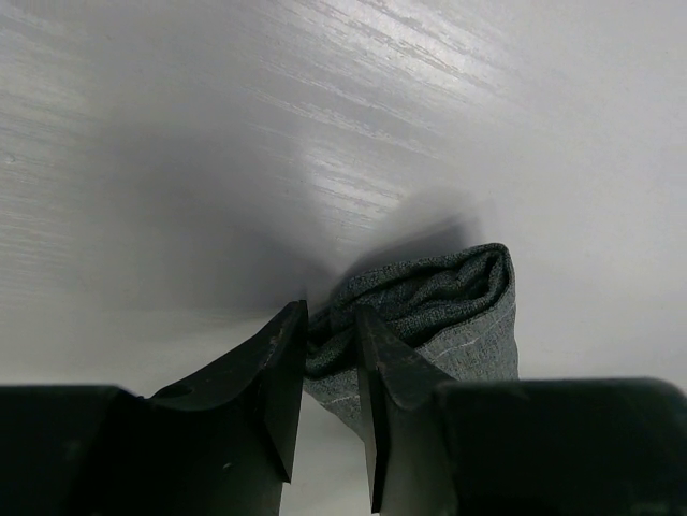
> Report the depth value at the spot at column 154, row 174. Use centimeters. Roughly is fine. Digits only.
11
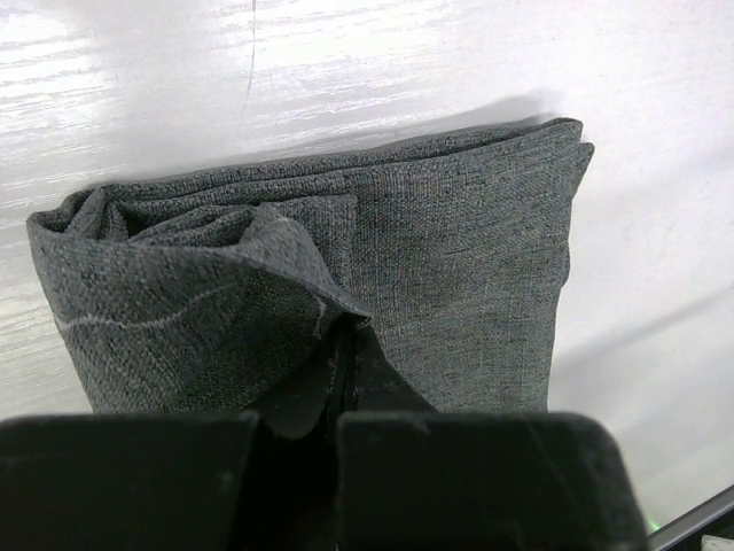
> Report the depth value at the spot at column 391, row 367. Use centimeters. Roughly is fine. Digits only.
10
